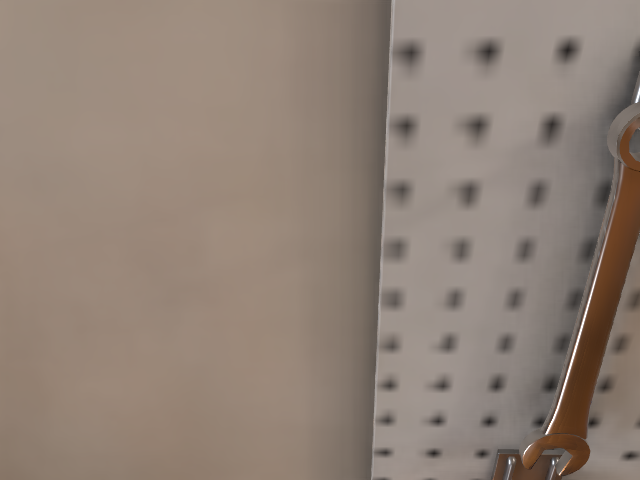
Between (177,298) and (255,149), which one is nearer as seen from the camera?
(255,149)

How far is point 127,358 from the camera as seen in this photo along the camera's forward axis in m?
0.292

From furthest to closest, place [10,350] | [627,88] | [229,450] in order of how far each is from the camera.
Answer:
[229,450], [10,350], [627,88]

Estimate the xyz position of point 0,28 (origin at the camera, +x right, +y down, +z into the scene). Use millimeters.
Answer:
(-116, -77, 203)

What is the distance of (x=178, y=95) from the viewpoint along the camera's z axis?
0.704 ft

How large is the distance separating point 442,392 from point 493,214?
98 mm

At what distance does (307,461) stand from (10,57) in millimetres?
259

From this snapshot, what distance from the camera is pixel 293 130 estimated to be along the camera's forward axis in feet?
0.724

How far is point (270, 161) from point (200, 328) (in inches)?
3.92

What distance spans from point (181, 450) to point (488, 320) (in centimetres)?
20.1

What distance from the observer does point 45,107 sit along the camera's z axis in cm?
21.9

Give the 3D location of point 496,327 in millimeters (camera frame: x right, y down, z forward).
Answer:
(77, 38, 243)

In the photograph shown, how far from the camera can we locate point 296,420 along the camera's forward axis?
314mm

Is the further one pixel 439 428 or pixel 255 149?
pixel 439 428

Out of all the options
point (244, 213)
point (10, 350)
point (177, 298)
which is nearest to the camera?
point (244, 213)

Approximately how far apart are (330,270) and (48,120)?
133 millimetres

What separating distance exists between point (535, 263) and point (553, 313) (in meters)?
0.029

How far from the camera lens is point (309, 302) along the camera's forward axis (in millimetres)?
268

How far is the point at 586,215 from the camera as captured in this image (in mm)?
212

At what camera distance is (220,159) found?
22.8 centimetres

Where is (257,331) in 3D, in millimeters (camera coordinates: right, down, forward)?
(-31, 46, 279)

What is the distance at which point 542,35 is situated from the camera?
17.7 cm
